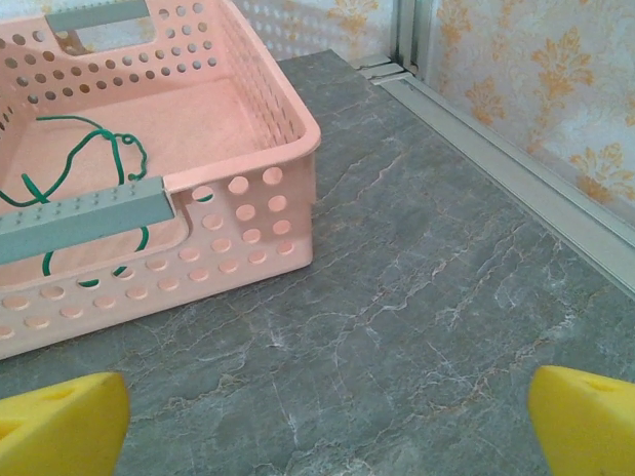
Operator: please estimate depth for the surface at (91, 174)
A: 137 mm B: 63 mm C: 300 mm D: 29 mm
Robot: C
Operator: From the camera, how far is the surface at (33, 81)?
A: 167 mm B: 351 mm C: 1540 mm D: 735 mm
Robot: B
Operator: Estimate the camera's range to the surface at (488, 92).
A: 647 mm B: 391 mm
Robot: B
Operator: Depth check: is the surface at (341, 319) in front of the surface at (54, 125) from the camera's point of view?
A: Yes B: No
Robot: A
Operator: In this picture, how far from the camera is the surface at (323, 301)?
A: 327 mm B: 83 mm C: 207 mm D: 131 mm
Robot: C
